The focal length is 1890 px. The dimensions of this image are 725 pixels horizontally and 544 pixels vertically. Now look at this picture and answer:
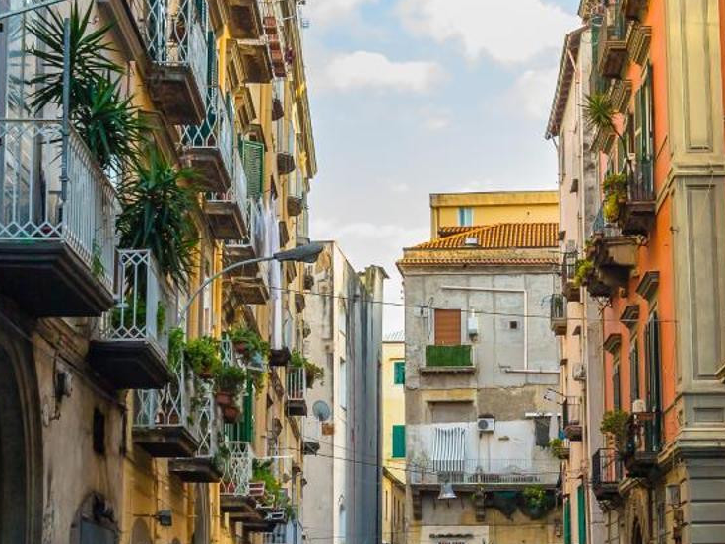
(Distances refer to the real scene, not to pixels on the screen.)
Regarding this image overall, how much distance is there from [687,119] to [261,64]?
9415 mm

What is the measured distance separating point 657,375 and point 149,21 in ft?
50.5

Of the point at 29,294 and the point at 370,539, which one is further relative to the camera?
the point at 370,539

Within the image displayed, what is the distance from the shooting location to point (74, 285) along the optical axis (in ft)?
51.1

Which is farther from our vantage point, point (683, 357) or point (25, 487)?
point (683, 357)

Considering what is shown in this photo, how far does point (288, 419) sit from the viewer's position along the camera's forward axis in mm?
52027

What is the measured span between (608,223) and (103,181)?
73.7 feet

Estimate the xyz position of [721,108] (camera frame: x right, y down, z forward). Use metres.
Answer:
(6.35, -2.88, 33.31)

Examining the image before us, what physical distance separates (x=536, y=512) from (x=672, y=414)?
40.8 meters

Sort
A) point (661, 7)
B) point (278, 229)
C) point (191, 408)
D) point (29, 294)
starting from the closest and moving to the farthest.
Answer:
point (29, 294)
point (191, 408)
point (661, 7)
point (278, 229)

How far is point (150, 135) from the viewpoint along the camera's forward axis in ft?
73.6

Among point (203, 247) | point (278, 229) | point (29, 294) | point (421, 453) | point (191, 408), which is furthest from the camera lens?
point (421, 453)

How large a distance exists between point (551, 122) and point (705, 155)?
33428 mm

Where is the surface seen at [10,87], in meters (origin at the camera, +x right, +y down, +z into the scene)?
(-2.98, -1.56, 16.32)

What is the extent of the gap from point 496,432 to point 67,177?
6033cm

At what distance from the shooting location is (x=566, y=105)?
61.7 m

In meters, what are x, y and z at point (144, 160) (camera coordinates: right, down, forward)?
(-2.39, -1.22, 21.02)

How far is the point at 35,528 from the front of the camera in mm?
17092

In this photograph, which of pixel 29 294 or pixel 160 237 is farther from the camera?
pixel 160 237

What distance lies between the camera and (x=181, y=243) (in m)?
20.3

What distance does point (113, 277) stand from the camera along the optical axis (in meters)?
18.6

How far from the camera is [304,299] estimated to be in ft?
184

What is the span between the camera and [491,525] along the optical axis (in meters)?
73.9
